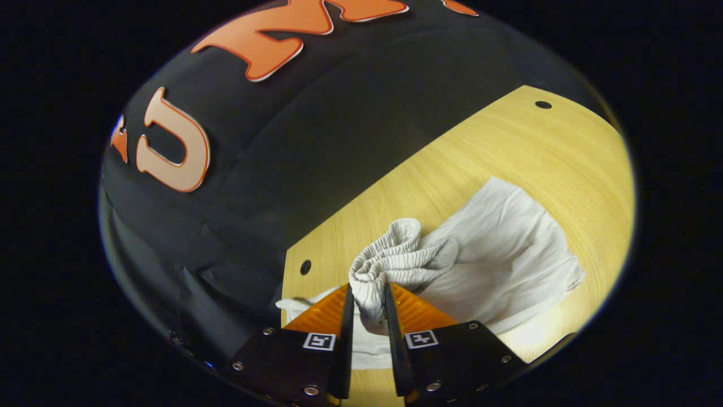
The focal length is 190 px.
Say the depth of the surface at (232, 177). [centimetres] I'd estimate 35.6 cm.
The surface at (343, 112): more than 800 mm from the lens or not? no
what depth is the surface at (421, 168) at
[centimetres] Roughly 38.5 cm.
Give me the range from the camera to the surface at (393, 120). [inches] Approximately 14.3 in.
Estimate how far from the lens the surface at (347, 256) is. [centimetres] Roughly 38.4 cm.
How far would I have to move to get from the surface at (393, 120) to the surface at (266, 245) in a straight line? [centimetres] I'd say 59.1 cm.
